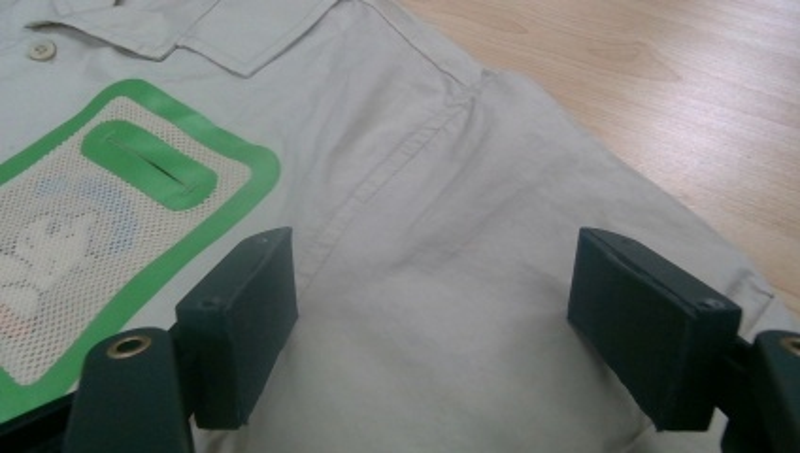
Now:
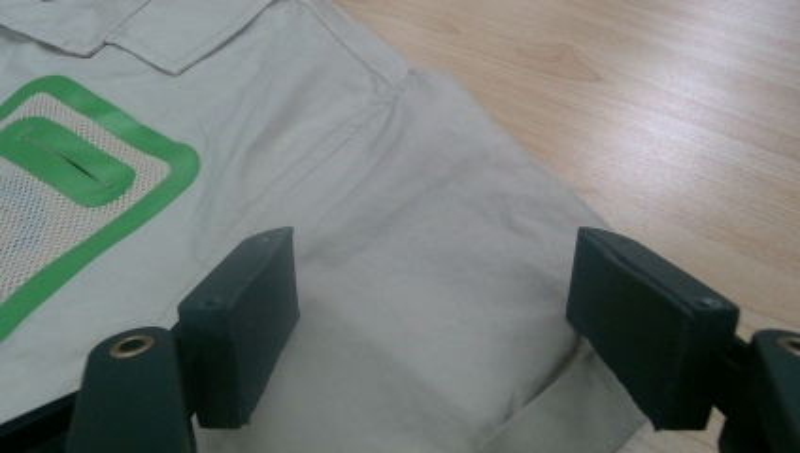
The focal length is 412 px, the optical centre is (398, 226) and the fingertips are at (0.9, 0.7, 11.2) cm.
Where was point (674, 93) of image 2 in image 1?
[763, 92]
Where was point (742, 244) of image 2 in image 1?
out of view
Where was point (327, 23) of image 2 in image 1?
[393, 23]
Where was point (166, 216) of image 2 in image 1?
[253, 220]
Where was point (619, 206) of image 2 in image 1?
[716, 213]
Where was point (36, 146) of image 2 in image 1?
[121, 149]
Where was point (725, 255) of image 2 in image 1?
out of view
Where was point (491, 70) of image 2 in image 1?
[565, 71]
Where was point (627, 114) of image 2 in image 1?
[713, 115]
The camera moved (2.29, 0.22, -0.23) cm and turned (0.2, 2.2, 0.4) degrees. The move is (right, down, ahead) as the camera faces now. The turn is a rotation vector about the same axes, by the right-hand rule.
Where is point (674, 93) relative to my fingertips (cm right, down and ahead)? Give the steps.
In image 1: (763, 92)
Lens distortion: small
Corrected for the turn = (763, 92) rotated by (-0.2, -2.2, -0.4) degrees = (734, 95)
Shift in x = 734 - 674 = 60 px
Pixels from centre = 734 - 398 = 336 px
Depth = (focal length · move right - pixels from centre · move ahead) / shift = (412 · 2.29 - 336 · (-0.23)) / 60 = (943.48 - (-77.28)) / 60 = 1020.76 / 60 = 17.0 cm
Right of the camera = (x - centre x) · depth / focal length = (674 - 398) · 17.0 / 412 = 11.4 cm
Down from the camera = (y - centre y) · depth / focal length = (93 - 226) · 17.0 / 412 = -5.5 cm
From the fingertips = (right, down, depth) - fingertips = (11.4, -5.5, 17.0) - (0.9, 0.7, 11.2) = (10.5, -6.2, 5.8) cm
Between the fingers? no
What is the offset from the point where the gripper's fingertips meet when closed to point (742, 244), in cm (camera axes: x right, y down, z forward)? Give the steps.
In image 1: out of view, so can't triangulate
Depth ≈ 12.7 cm
Right of the camera = (x - centre x) · depth / focal length = (742 - 398) · 12.7 / 412 = 10.6 cm
Down from the camera = (y - centre y) · depth / focal length = (244 - 226) · 12.7 / 412 = 0.6 cm
From the fingertips = (right, down, depth) - fingertips = (10.6, 0.6, 12.7) - (0.9, 0.7, 11.2) = (9.7, -0.1, 1.5) cm
Between the fingers? no
